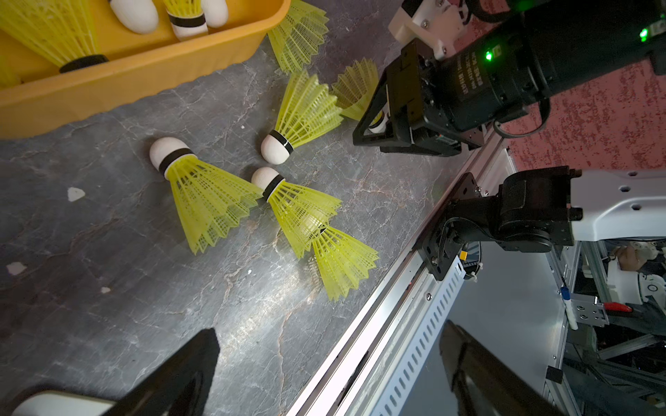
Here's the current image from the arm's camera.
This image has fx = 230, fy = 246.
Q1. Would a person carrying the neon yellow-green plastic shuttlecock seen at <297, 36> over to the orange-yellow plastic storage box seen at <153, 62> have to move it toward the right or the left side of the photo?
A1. left

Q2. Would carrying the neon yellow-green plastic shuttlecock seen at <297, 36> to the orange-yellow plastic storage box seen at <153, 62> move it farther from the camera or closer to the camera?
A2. closer

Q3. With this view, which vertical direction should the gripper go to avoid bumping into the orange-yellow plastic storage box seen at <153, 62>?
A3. down

